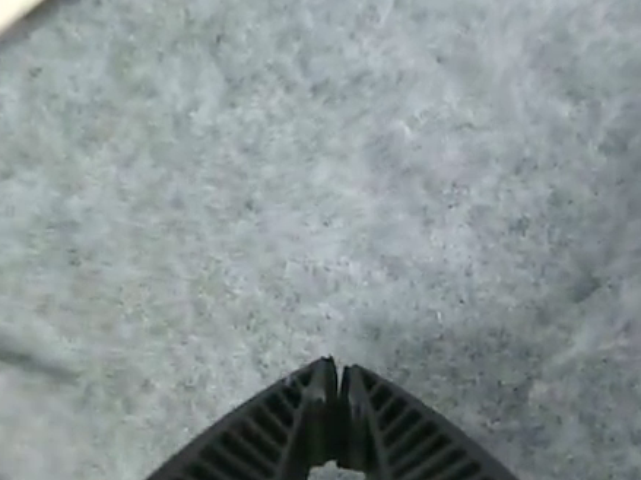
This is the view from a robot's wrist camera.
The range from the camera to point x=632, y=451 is 13.9 cm.
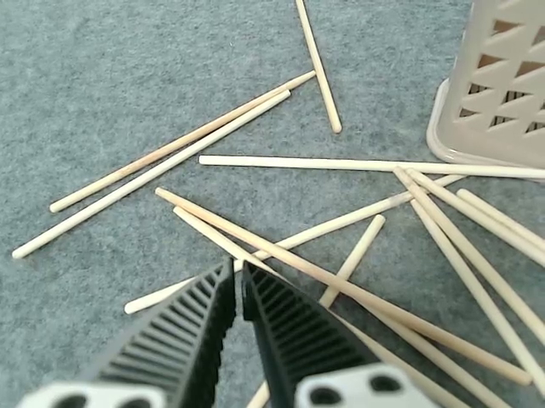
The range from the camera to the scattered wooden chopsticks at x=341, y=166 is 20.4 cm.
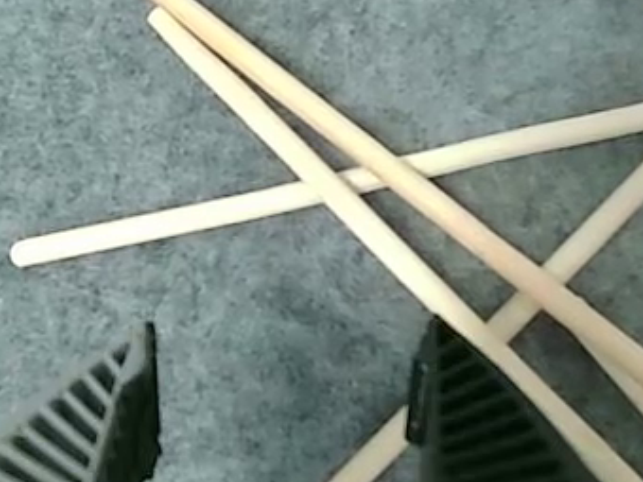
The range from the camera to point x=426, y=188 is 16.1 cm.
